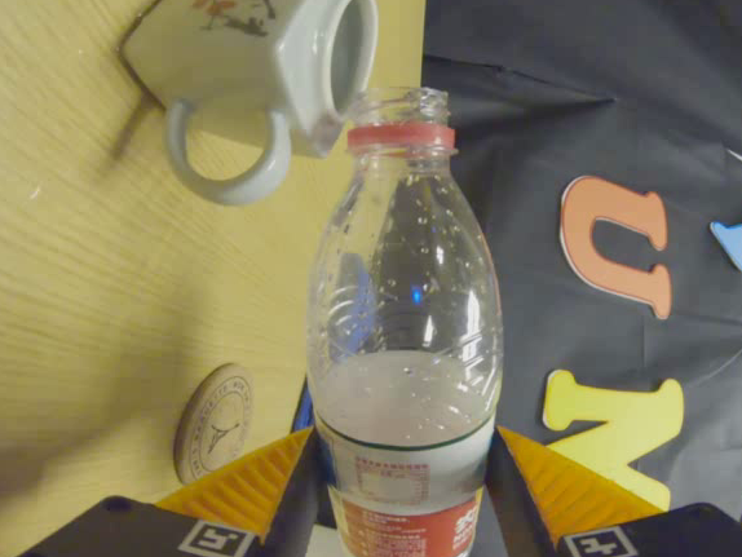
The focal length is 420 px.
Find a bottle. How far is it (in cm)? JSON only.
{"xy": [406, 305], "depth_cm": 9.9}
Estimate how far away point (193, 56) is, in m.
0.07
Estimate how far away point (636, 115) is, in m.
1.09
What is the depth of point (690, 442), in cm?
57.1
